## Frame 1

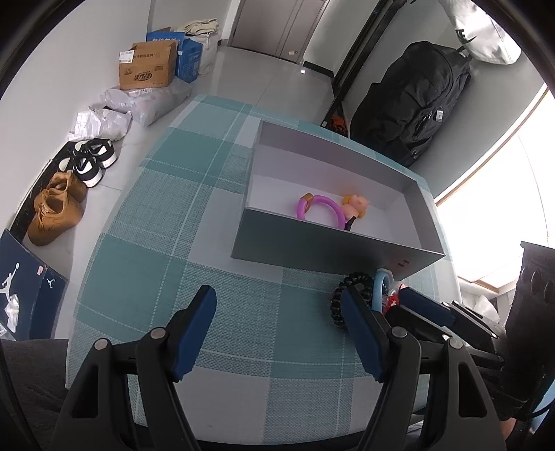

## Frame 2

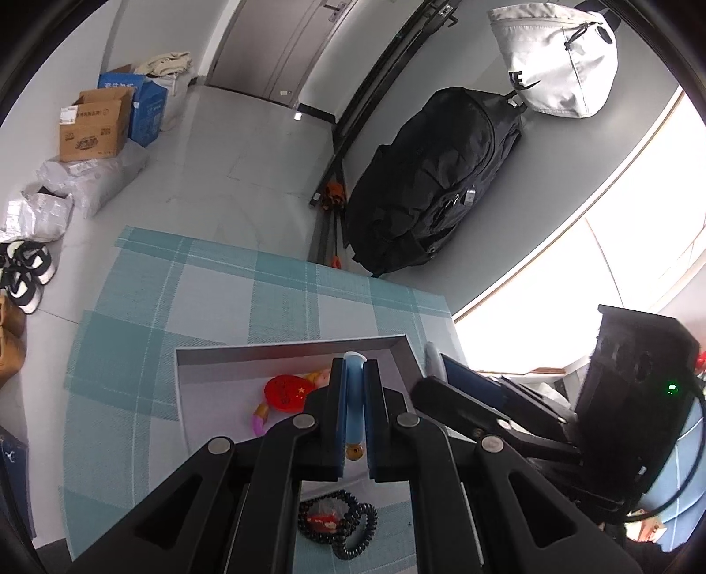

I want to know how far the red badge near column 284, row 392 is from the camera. 19.3 cm.
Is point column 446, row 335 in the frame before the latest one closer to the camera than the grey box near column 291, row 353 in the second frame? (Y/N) Y.
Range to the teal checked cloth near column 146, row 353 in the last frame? 16.2 cm.
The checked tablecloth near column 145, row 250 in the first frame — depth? 13.6 cm.
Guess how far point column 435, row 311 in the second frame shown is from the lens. 37.5 cm.
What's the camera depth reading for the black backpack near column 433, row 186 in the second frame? 42.4 cm.
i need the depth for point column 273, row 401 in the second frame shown 18.6 cm.
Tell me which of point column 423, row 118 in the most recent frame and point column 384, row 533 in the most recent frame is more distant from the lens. Point column 423, row 118 in the most recent frame.
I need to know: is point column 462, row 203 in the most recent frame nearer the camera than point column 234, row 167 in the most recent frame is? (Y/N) Y.
